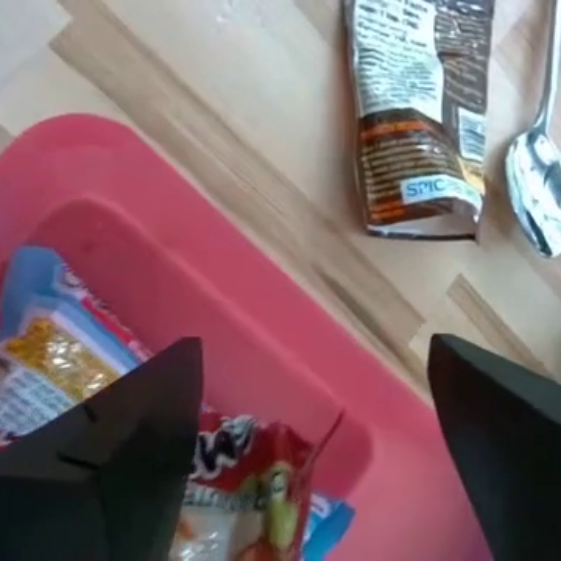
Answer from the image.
- lateral offset of the spoon at <536, 178> from the gripper fingers? Tell me briefly.
- Close to 11.0 cm right.
- Relative to the gripper, how far over to the left or right is the ramen packet at <418, 39>? Tell me briefly.
- My estimate is 5.0 cm right.
- I'd like the distance from the camera to the spoon at <536, 178>. Tell me briefly.
- I'd say 23.8 cm.
- Would moving the gripper 10 cm in its pointing direction leave it still before the ramen packet at <418, 39>? Reply YES or NO.
- YES
